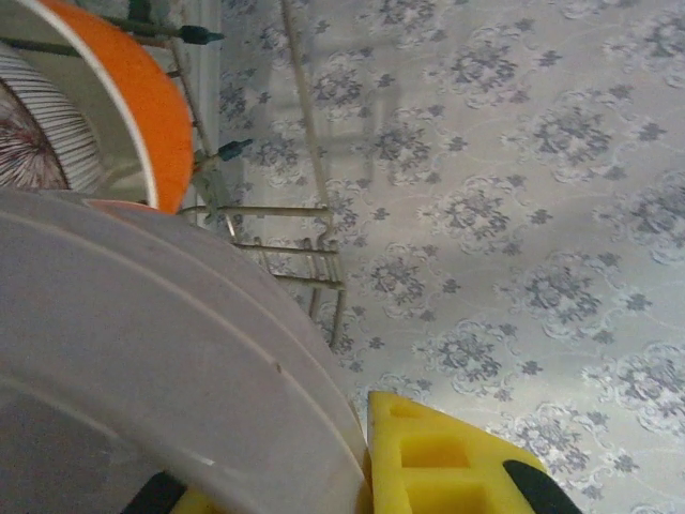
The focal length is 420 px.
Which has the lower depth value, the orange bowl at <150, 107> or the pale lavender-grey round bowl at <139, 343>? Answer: the pale lavender-grey round bowl
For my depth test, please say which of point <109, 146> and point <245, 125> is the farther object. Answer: point <245, 125>
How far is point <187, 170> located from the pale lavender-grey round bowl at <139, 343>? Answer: about 162 millimeters
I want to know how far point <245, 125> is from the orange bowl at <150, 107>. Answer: about 278 millimeters
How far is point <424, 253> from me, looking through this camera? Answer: about 354 millimeters
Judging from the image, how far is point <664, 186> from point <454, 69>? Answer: about 174 millimeters
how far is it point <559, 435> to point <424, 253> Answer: about 172 millimeters
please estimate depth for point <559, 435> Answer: about 312 millimeters
